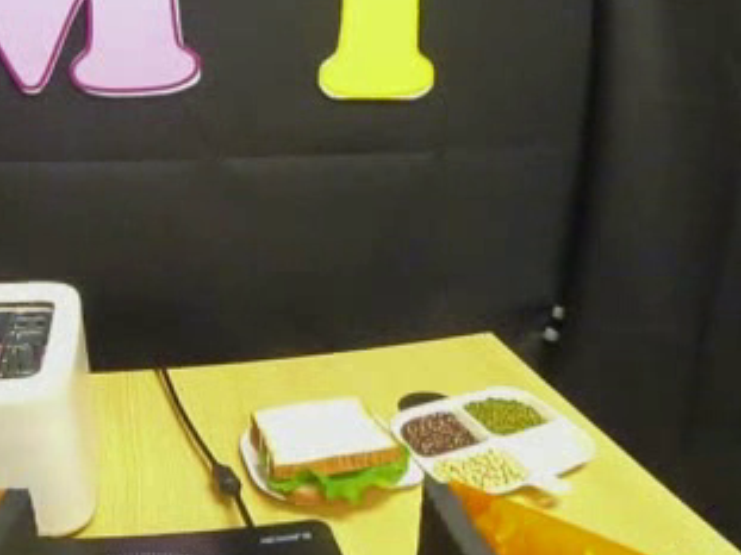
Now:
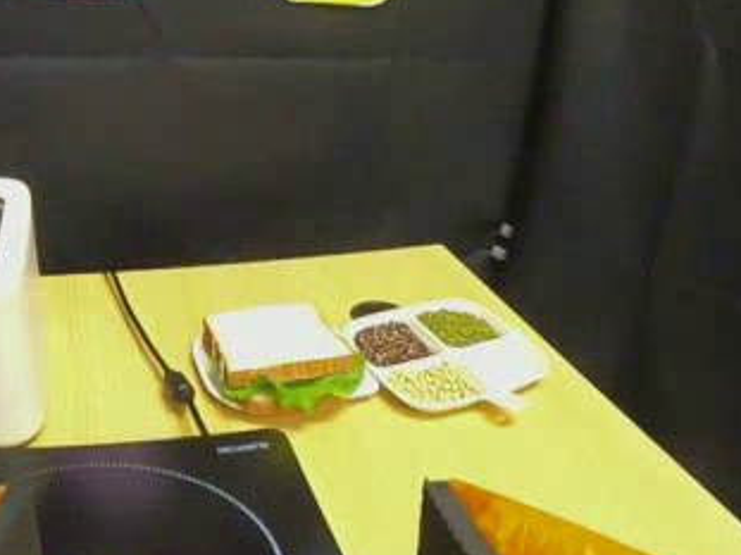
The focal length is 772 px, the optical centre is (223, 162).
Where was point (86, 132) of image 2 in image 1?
[135, 233]
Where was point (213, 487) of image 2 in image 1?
out of view
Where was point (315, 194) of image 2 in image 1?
[366, 284]
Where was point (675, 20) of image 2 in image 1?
[714, 92]
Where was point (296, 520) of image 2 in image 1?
out of view
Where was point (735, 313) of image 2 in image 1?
out of view
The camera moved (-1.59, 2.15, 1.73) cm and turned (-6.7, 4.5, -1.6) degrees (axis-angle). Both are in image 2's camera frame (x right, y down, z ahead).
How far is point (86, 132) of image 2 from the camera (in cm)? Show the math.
In image 1: (135, 233)
Lens distortion: too large to triangulate
Estimated depth ≈ 91.6 cm
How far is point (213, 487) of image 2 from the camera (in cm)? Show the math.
In image 1: out of view, so can't triangulate
Estimated depth ≈ 43.2 cm
